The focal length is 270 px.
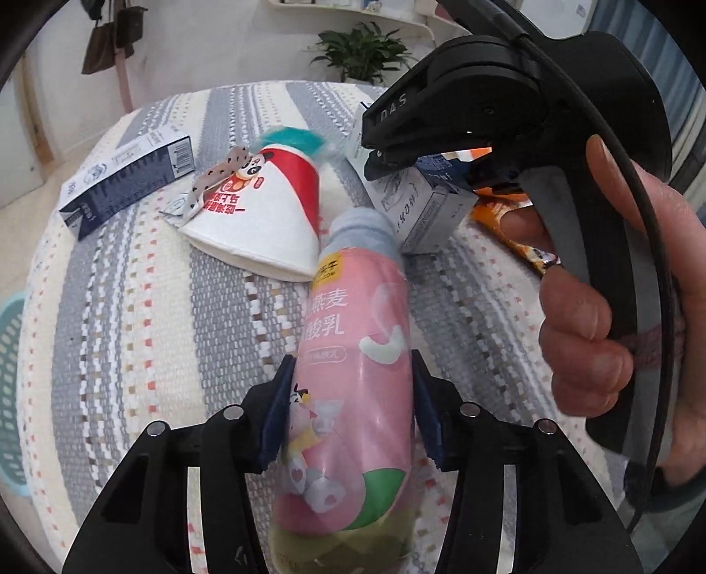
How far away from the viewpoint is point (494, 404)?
14.0 centimetres

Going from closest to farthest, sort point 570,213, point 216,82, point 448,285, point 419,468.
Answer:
point 570,213 < point 419,468 < point 448,285 < point 216,82

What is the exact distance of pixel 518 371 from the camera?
15.5 cm

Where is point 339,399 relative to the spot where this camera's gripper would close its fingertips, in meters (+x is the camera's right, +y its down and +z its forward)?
(-0.004, 0.000, -0.048)

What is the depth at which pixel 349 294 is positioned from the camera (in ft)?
0.356

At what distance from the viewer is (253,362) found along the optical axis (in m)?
0.129

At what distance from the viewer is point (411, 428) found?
3.33 inches

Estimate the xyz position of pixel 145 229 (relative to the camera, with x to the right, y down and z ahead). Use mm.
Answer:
(-155, -46, 156)

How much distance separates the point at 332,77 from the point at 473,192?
1.641 meters

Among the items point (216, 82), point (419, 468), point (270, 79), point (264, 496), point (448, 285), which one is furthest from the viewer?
point (270, 79)

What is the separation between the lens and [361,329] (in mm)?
98

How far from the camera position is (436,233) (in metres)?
0.165

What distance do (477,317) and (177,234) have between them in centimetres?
21.5

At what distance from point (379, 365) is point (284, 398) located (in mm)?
36

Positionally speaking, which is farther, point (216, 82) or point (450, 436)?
point (216, 82)

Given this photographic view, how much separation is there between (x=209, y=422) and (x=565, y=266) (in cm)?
12.5

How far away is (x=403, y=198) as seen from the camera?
156 millimetres

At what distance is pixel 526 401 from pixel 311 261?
16.5 centimetres

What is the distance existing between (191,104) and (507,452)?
1.523ft

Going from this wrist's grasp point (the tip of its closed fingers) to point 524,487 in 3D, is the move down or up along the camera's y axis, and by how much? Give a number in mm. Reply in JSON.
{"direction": "down", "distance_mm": 19}

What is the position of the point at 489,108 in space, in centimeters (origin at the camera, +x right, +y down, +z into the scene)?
(4.2, -5.7, 6.2)

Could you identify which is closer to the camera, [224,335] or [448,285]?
[224,335]

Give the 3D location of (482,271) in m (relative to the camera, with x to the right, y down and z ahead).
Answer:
(0.101, -0.016, 0.194)

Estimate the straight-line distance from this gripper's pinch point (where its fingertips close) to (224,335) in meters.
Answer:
0.069

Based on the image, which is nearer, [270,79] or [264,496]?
[264,496]

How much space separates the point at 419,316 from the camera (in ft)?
0.532

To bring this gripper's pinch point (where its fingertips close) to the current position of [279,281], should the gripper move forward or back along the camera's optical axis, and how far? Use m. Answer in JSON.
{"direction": "forward", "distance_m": 0.025}
